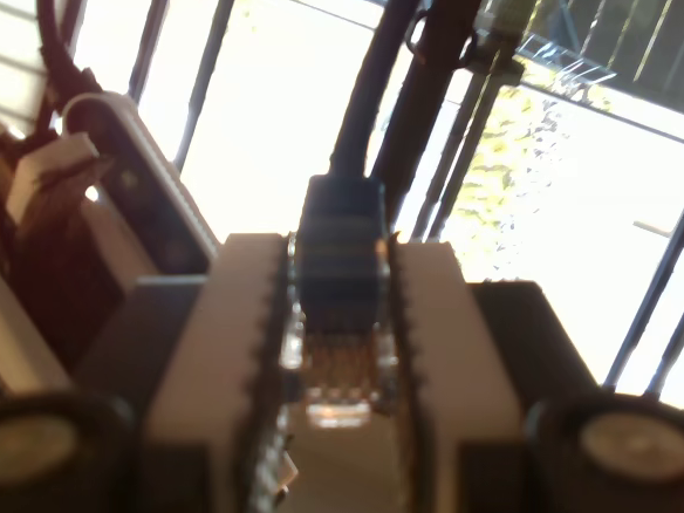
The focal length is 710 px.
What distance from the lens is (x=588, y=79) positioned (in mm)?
2764

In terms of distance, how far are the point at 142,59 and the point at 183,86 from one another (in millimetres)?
192

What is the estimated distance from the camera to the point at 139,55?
2.97 meters

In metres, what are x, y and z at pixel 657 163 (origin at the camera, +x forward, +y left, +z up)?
(2.833, -1.250, 0.369)

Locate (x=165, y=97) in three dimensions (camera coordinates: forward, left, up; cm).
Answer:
(303.5, 74.4, 67.0)

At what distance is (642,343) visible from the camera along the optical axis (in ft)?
9.60

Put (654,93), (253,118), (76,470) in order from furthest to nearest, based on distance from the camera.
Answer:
(253,118)
(654,93)
(76,470)

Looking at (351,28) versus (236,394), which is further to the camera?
(351,28)

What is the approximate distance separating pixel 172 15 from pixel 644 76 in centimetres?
188.0

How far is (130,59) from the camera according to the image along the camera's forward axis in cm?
296.4

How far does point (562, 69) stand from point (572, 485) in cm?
292.5

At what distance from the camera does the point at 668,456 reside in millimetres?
62

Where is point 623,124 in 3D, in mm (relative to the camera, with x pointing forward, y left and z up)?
(2808, -1106, 517)

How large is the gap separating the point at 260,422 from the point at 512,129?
9.602 ft

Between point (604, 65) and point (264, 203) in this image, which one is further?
point (264, 203)

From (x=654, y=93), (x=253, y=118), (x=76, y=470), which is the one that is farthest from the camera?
(x=253, y=118)

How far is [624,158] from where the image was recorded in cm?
284.7

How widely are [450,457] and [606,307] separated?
122.74 inches

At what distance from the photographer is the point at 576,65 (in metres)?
2.75

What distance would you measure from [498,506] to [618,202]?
3036 mm

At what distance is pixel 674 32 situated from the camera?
8.620ft

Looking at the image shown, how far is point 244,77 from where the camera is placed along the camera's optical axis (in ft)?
10.02
